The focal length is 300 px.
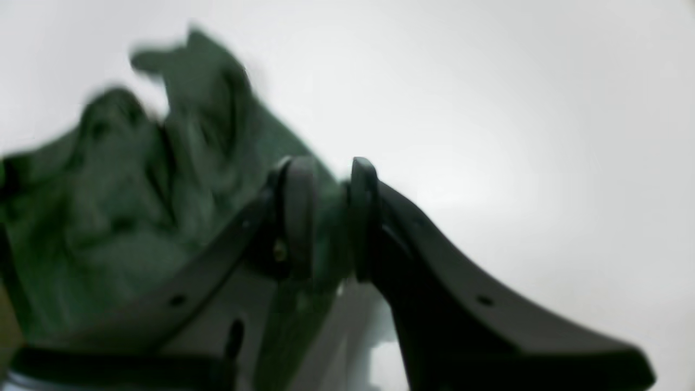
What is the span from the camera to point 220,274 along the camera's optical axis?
0.210ft

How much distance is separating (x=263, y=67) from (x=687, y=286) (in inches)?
11.02

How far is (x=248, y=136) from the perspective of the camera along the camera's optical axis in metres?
0.171

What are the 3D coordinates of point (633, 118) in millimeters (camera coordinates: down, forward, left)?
(-43, 162, -158)

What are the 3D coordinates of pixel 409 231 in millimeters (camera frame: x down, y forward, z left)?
(9, 77, -16)

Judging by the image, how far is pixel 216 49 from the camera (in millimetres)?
164

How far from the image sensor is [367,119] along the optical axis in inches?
7.28

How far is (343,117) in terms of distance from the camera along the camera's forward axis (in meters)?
0.187

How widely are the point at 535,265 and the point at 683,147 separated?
10.1 cm

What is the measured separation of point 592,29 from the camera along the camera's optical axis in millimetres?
164

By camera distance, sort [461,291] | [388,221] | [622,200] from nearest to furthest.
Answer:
[461,291]
[388,221]
[622,200]

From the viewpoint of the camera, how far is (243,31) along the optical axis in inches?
7.72

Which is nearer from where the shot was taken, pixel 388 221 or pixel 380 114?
pixel 388 221

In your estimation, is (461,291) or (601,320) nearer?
(461,291)

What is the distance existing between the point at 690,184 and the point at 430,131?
14.2cm

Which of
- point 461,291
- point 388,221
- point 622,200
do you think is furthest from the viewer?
point 622,200

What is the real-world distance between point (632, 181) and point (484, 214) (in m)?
0.080

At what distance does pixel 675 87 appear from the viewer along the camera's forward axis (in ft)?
0.519

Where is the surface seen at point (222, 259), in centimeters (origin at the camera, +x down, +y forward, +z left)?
(1.5, 6.9, 2.9)

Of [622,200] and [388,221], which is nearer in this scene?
[388,221]

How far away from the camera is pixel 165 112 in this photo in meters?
0.205

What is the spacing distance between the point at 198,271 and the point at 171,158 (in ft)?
0.433

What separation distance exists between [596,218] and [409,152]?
4.36 inches
